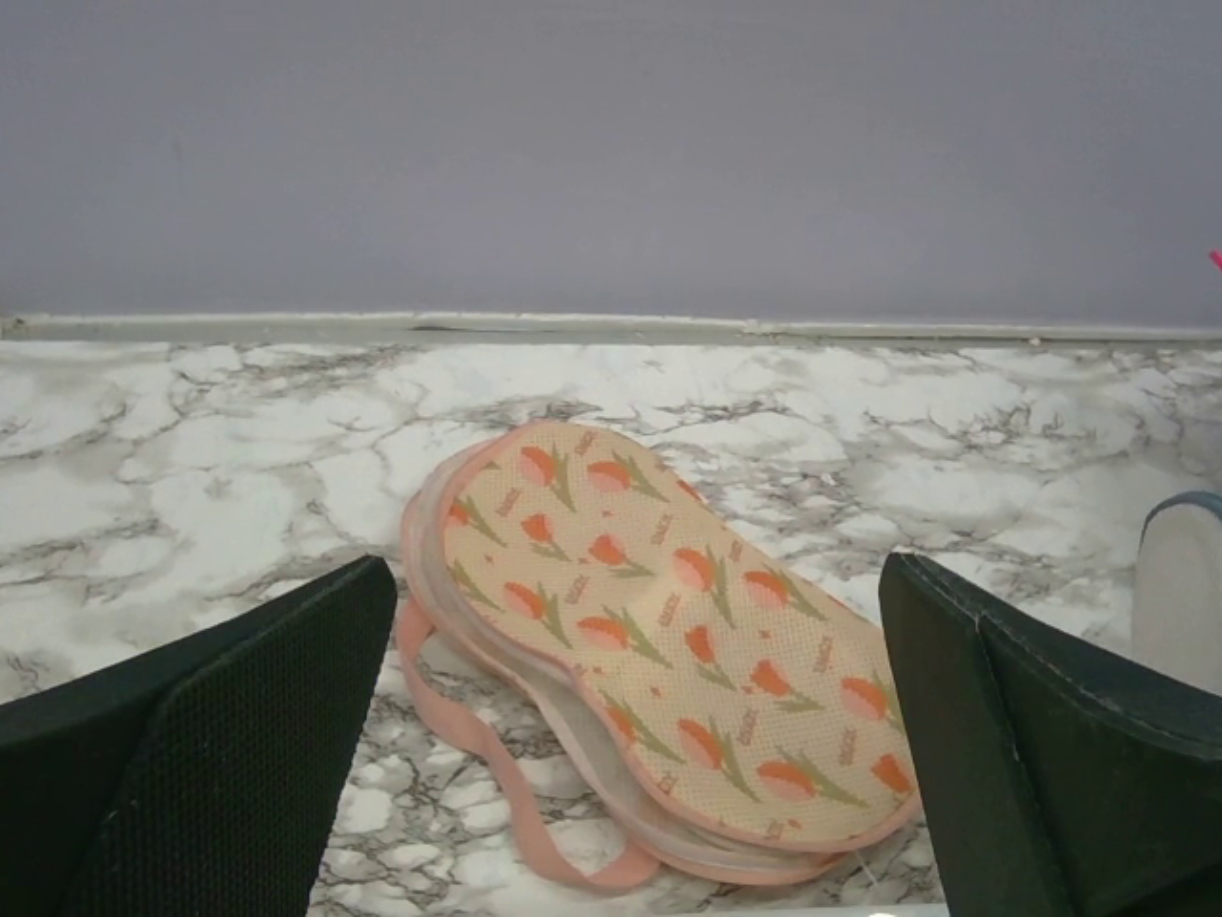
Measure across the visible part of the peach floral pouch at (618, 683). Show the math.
Actual span ≈ 19.7 cm
Edge pixels: (495, 773), (781, 566)
Apparent span = √((781 - 495)² + (773 - 566)²) = 353 px
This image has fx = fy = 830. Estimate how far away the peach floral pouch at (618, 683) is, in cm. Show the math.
Distance from the camera = focal length · actual span / apparent span = 830 · 19.7 / 353 = 46.3 cm
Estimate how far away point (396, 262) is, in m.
0.61
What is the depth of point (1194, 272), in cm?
76.0
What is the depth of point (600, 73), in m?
0.54
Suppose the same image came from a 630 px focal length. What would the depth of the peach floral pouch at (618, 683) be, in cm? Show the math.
Distance from the camera = focal length · actual span / apparent span = 630 · 19.7 / 353 = 35.2 cm
